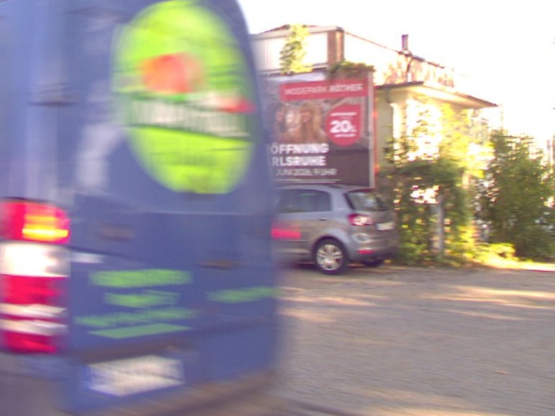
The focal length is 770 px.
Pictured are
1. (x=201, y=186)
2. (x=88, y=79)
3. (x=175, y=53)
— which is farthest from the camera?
(x=88, y=79)

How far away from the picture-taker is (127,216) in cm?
252

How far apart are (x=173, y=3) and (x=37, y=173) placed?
78cm

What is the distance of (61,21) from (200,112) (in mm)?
800

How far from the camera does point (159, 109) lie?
244 centimetres

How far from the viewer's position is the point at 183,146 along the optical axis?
2392 mm

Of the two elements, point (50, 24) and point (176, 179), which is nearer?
point (176, 179)

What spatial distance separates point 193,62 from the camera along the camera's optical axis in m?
2.42

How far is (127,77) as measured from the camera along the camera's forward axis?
2.56 m

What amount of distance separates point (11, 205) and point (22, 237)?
0.16 m

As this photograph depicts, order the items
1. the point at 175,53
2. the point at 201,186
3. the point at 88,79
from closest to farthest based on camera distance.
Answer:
the point at 201,186
the point at 175,53
the point at 88,79

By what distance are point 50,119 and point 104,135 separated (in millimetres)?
283

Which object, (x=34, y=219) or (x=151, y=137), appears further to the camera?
(x=34, y=219)

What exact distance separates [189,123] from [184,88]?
12 cm

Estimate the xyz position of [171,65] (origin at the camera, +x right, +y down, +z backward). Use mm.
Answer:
(-338, -448, -2444)

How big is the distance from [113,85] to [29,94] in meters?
0.43

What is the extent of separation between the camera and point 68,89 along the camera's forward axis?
2.71 metres

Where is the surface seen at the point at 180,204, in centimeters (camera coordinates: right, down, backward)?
(-30, -1, -235)

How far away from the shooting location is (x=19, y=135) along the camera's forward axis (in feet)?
9.20

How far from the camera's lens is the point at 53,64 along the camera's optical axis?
280cm

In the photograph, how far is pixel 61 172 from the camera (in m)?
2.65

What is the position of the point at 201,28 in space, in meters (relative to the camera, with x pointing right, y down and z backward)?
(-0.24, -0.56, -2.44)

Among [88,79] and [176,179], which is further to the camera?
[88,79]
